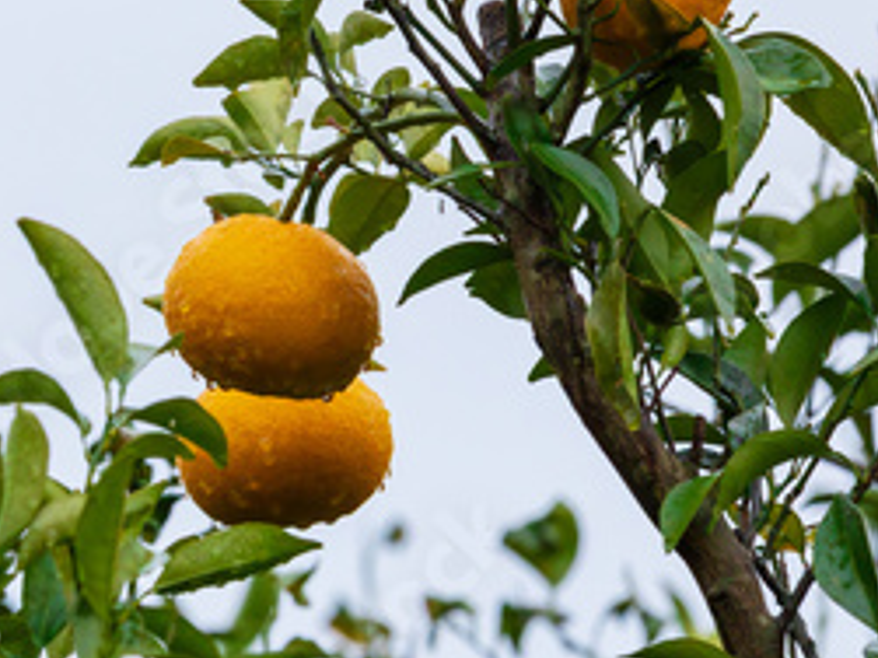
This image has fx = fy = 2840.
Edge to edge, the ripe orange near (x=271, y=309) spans 7.3cm.
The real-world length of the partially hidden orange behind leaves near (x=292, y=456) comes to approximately 7.6cm.
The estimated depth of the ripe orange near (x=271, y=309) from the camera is 95.2cm.
